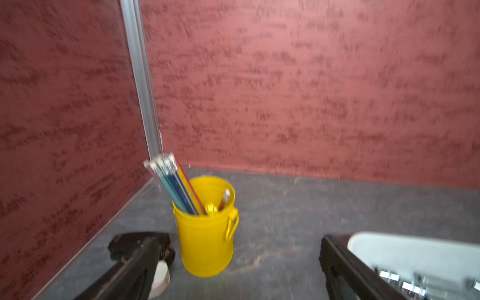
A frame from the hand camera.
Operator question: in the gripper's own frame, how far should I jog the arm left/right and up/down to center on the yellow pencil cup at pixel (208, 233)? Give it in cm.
Left by 4.3cm, down by 12.0cm.
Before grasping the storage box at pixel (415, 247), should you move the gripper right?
Yes.
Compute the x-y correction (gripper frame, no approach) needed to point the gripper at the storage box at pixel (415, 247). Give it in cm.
Right by 29.9cm, down by 17.8cm.
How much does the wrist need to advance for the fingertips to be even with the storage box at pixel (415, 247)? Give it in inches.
4.7in.
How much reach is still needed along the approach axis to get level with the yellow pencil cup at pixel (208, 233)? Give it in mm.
101mm.
